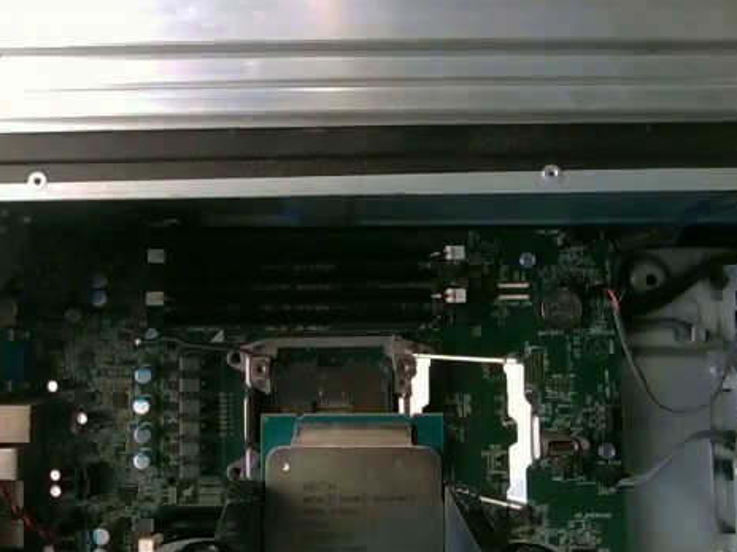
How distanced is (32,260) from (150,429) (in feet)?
0.34

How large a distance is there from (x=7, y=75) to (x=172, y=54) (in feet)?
0.31

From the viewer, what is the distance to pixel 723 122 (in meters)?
0.17

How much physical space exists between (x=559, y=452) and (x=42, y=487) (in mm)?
250

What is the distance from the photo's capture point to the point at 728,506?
338mm

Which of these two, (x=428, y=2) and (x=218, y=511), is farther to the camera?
(x=428, y=2)

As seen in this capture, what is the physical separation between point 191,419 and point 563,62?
10.79 inches

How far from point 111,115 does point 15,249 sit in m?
0.11

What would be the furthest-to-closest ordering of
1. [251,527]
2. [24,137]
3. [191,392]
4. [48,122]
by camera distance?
[48,122], [191,392], [24,137], [251,527]

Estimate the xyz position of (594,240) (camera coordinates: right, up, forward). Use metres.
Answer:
(0.113, 0.018, 0.325)

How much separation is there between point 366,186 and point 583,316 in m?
0.20

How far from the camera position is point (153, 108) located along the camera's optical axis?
1.104 feet

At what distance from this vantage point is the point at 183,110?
337mm

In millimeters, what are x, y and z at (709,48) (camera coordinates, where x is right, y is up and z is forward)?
(188, 126, 358)

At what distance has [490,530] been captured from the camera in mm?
127

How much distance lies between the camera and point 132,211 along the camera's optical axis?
27.1 cm

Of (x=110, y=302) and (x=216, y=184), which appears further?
(x=110, y=302)

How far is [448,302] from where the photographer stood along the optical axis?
0.30 metres

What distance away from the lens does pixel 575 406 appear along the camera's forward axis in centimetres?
32.0

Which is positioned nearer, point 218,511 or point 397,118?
point 218,511

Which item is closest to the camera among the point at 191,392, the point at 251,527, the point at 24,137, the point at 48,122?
the point at 251,527

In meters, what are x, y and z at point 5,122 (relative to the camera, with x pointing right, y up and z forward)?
(-0.203, 0.086, 0.331)

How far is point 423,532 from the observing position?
0.15 metres
